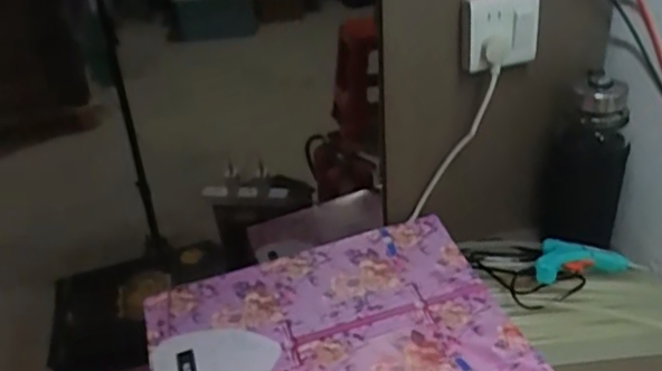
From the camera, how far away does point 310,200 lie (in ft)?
5.938

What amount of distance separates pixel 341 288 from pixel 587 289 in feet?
0.981

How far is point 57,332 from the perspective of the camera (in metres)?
1.570

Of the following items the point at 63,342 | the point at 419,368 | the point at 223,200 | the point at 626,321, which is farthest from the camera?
the point at 223,200

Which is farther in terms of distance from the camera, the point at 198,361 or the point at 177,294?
the point at 177,294

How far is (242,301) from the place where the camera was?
783 millimetres

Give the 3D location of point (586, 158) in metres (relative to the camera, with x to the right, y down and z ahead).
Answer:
(0.318, -0.034, 0.791)

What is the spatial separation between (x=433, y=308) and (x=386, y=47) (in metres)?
0.308

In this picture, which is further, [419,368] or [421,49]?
[421,49]

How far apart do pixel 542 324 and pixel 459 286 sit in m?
0.109

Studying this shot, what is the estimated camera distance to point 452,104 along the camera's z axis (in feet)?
2.671

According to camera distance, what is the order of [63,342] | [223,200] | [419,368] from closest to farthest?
[419,368], [63,342], [223,200]

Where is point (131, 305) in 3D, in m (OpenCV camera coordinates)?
(-0.487, 0.293, 1.549)

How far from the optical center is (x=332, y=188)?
1820 millimetres

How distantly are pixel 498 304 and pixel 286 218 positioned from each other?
1020 mm

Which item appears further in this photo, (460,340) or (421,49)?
(421,49)

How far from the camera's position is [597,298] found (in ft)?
2.512

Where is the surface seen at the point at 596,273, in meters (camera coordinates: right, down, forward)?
(0.327, 0.108, 0.782)

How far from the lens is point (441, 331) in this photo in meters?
0.700

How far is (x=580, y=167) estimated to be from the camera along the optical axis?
0.797m

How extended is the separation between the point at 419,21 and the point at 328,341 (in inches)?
14.91

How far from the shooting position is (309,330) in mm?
721

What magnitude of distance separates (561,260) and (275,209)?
1.134 metres
